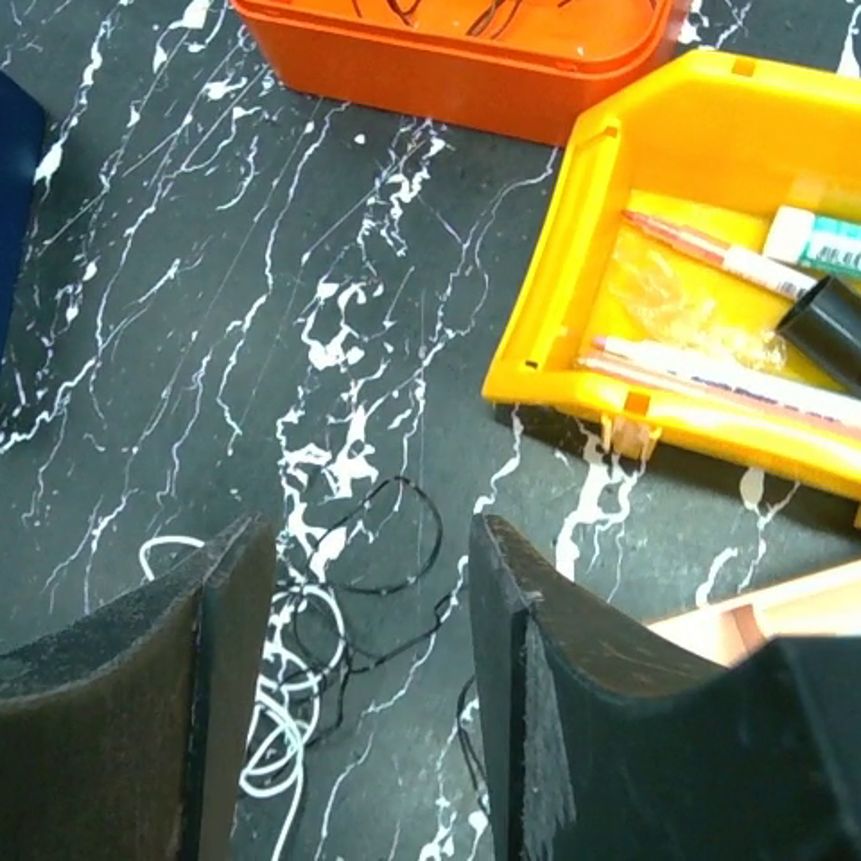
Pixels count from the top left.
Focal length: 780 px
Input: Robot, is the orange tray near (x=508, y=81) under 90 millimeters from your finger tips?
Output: nope
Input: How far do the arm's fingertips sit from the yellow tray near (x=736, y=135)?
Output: 209 millimeters
